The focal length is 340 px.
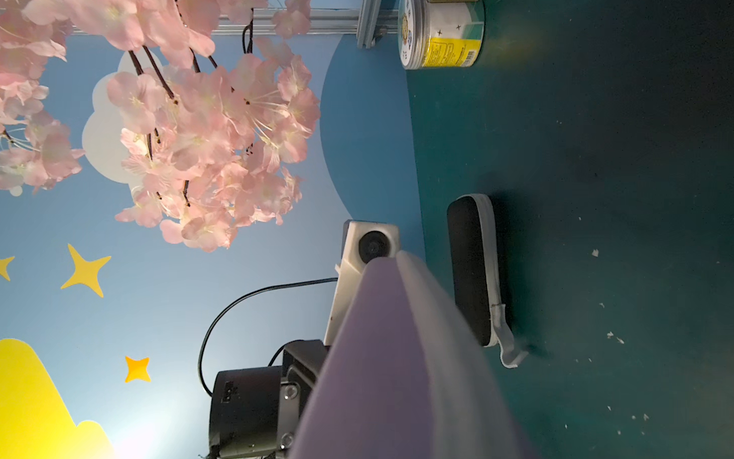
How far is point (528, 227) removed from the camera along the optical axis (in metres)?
0.331

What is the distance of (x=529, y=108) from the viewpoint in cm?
31.3

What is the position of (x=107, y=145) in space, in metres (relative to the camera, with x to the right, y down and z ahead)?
(-0.512, -0.155, 0.724)

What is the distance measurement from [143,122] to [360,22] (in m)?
0.579

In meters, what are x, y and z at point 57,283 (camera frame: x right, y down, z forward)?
(-0.607, 0.101, 0.719)

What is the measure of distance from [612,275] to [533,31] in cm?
20.8

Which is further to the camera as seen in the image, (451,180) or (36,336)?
(36,336)

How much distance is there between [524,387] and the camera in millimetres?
364

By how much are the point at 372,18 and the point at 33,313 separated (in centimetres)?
86.3

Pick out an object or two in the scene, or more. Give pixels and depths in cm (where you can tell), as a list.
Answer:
- lavender sleeve [398,427]
- black sleeve [471,269]: 40.5 cm

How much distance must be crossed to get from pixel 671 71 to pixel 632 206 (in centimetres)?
7.6

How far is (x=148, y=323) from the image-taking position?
741 millimetres

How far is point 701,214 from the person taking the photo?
171mm

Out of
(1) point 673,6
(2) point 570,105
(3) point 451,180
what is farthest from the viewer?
(3) point 451,180

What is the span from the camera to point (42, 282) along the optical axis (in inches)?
28.20

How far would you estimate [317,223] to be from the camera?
778mm

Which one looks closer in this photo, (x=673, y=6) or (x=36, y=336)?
(x=673, y=6)

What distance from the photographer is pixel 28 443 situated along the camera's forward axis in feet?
2.375
